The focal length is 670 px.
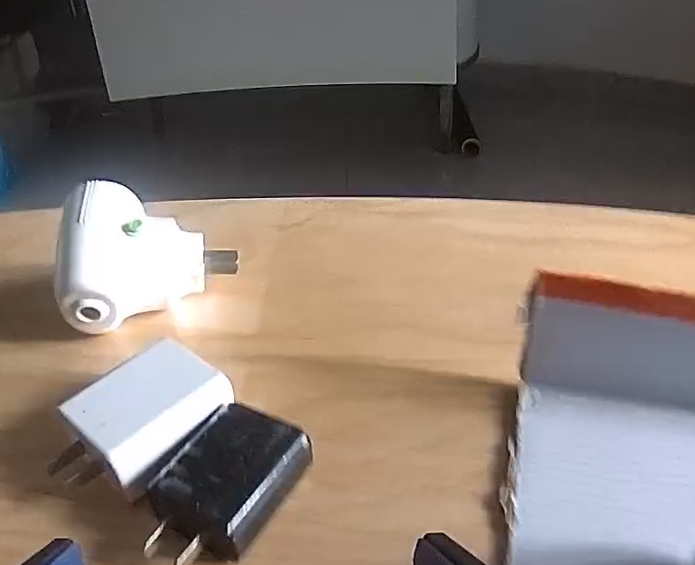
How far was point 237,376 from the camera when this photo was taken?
0.818 feet

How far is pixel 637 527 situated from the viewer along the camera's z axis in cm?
18.5

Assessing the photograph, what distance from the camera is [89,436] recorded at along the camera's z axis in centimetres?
19.3

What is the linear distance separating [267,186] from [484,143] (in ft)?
1.377

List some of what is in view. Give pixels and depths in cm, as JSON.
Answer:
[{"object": "black charger", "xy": [229, 489], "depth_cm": 18.4}]

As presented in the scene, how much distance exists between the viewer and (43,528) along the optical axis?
0.192 metres

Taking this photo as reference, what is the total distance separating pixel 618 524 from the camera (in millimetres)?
187

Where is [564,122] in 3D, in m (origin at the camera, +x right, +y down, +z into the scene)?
(0.450, -0.338, 1.319)

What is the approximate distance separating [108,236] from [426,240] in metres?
0.145

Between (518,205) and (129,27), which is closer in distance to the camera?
(518,205)

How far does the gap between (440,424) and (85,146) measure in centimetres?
125.2

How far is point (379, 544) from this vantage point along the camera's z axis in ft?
0.617

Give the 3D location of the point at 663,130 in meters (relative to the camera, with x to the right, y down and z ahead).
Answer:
(0.680, -0.342, 1.309)

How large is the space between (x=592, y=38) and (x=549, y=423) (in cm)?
137.7

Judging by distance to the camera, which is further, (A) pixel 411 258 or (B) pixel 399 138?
(B) pixel 399 138

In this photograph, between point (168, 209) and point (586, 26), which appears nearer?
point (168, 209)

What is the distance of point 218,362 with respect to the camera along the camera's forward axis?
257 millimetres

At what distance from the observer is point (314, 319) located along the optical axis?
27.5 centimetres
